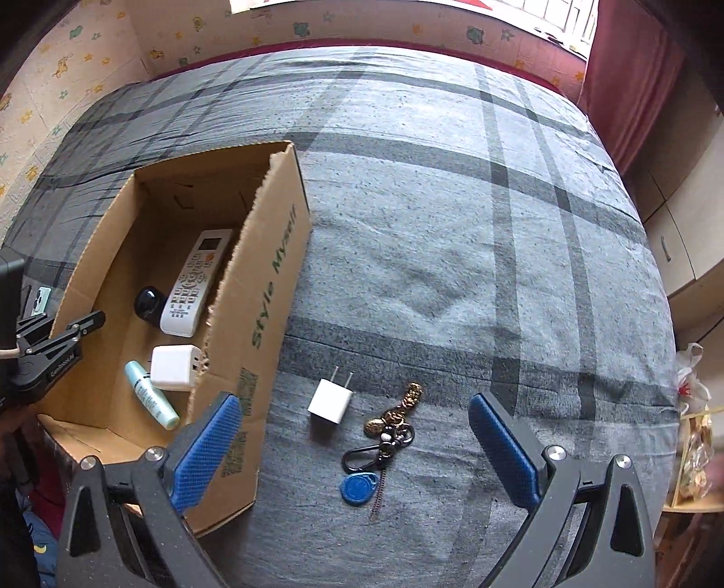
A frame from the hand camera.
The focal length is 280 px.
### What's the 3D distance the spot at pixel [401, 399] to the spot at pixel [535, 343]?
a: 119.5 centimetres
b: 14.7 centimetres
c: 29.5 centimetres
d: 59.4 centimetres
b

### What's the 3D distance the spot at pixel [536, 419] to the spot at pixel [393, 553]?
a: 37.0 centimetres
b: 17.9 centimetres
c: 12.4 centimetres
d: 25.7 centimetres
b

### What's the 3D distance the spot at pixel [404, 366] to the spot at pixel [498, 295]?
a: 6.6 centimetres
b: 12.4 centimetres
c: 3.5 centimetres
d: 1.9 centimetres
b

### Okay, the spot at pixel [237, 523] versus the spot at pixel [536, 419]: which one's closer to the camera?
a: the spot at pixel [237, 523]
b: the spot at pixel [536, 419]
a

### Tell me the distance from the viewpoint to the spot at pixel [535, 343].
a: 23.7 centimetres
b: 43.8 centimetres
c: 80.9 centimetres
a

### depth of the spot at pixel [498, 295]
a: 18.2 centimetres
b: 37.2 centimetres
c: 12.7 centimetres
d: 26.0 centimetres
d

